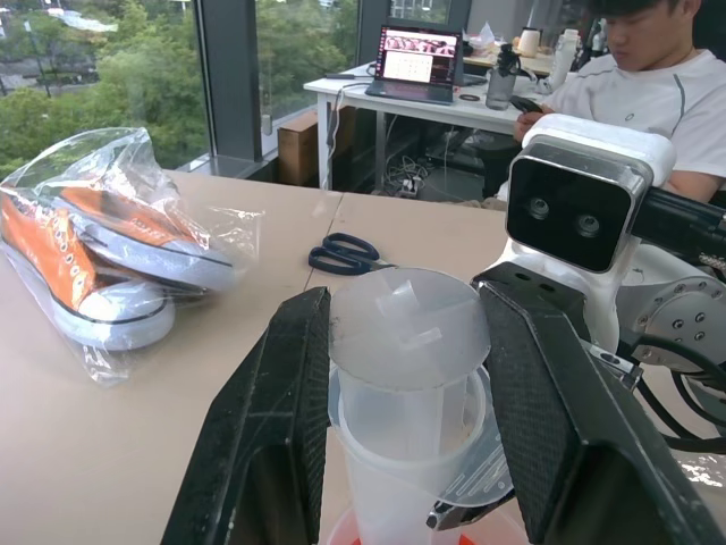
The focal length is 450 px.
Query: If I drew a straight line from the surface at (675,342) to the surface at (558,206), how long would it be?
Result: about 134 millimetres
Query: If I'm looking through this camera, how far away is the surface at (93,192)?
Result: about 420 millimetres
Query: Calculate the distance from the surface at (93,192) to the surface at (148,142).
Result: about 123 millimetres
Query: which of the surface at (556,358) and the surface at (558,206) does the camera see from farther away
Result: the surface at (558,206)
